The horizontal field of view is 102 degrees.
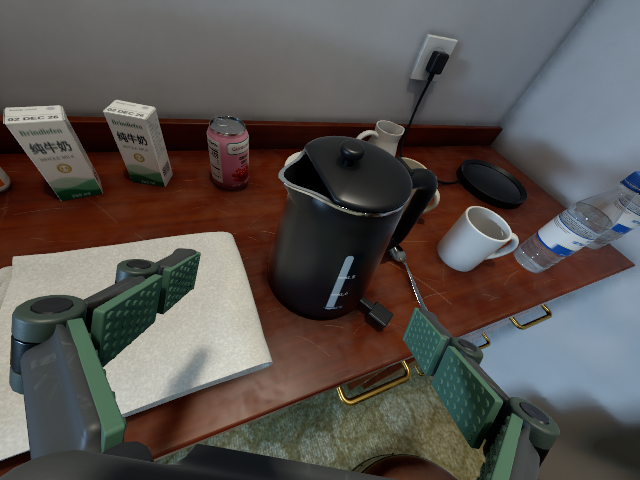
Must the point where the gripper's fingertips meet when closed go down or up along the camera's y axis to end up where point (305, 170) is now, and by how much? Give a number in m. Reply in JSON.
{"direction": "up", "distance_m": 0.120}

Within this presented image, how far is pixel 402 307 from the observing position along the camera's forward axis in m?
0.407

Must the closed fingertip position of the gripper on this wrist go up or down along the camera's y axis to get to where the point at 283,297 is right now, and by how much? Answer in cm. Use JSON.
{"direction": "down", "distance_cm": 4.0}

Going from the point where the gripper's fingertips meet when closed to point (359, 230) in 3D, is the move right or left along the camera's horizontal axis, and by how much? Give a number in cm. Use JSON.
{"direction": "right", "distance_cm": 4.5}

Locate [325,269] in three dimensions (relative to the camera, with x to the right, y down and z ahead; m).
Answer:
(0.006, 0.032, 0.283)

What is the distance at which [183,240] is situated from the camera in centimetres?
36.2

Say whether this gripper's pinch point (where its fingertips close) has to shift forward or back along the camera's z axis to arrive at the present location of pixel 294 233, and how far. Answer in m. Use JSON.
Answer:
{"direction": "forward", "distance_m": 0.110}

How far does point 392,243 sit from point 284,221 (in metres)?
0.198

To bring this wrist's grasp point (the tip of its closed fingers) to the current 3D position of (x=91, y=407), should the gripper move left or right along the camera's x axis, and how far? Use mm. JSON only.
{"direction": "left", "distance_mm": 41}

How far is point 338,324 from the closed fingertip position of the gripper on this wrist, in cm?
22.0

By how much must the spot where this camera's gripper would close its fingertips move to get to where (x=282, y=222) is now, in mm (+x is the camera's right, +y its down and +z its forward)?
(-34, -56, 126)

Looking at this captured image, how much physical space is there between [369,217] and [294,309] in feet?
0.596

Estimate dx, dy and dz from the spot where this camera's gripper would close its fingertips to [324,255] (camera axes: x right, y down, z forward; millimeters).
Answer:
(13, -21, 104)

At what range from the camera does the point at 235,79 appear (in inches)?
19.00

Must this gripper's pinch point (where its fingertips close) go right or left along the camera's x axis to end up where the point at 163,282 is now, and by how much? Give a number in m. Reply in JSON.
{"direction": "left", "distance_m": 0.067}

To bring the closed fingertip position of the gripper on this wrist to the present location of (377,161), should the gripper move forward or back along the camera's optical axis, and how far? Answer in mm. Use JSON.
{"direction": "forward", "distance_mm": 100}

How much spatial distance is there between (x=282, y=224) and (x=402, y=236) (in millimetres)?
199

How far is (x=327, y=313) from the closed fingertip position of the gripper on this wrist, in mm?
191

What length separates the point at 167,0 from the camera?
37.5 centimetres

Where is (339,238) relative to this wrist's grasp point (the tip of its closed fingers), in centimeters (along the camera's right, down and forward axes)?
(2.7, -3.8, 8.5)
